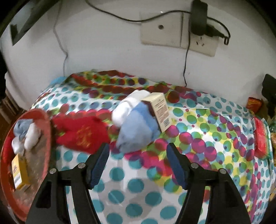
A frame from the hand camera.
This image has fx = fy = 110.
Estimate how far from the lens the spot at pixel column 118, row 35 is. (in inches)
Looks like 7.5 inches.

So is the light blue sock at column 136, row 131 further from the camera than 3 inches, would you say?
yes

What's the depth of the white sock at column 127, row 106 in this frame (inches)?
I'd estimate 6.8 inches.

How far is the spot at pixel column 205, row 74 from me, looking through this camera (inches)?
Around 8.1 inches.

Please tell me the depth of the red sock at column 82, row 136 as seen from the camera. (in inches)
That's 5.5 inches.

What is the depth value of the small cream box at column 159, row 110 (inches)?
About 6.2 inches from the camera.

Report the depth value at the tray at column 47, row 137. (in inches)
Roughly 5.6 inches from the viewpoint.

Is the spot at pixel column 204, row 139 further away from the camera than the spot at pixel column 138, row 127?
yes

